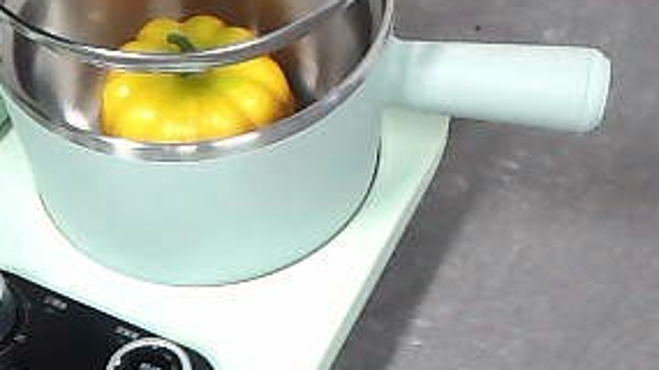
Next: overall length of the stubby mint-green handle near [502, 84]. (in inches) 3.2 in.
